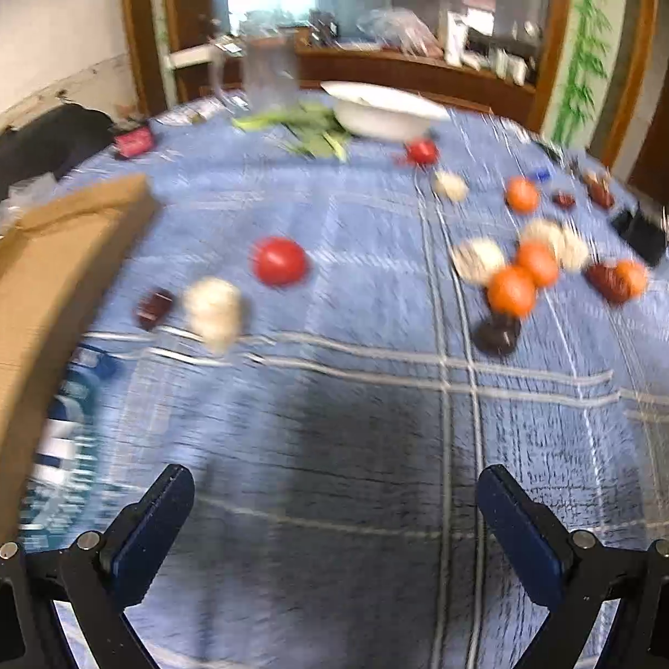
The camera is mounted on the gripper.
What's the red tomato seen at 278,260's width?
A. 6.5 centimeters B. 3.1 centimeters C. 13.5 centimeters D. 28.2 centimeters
B
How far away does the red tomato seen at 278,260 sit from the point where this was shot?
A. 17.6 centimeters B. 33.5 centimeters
A
